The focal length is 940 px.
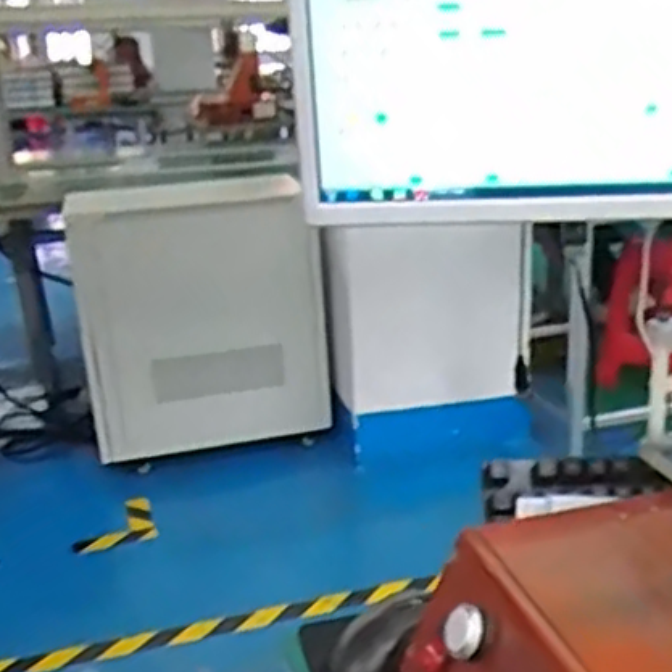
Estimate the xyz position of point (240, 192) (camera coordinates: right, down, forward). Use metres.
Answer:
(-0.260, -0.395, 2.638)

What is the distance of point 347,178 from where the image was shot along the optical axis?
73.6 cm

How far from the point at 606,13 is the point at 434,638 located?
1.461ft

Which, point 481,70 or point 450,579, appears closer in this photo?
point 450,579

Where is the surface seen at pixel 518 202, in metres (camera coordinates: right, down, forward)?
(0.141, -0.103, 0.727)

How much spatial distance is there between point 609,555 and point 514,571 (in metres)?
0.06

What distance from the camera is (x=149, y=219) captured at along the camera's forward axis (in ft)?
8.57

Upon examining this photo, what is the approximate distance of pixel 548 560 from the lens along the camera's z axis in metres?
0.53

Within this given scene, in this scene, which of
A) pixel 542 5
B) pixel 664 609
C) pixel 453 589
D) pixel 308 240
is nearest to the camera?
pixel 664 609

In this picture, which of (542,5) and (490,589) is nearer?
(490,589)

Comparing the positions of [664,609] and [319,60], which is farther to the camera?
[319,60]

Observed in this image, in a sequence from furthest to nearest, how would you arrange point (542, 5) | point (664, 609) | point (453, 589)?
point (542, 5)
point (453, 589)
point (664, 609)

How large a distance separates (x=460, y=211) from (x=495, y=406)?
1808mm

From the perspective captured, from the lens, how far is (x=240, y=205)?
2647 mm

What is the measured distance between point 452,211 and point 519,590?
34.2 centimetres

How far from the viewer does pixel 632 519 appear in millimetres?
560

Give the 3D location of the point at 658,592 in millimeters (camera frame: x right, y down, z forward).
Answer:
(175, 139, 497)

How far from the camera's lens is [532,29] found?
0.68 meters

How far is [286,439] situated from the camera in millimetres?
2644

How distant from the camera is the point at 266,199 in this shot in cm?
262.9

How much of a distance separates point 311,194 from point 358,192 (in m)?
0.04

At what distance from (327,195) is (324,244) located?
1665 mm

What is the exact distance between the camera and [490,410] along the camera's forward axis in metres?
2.50
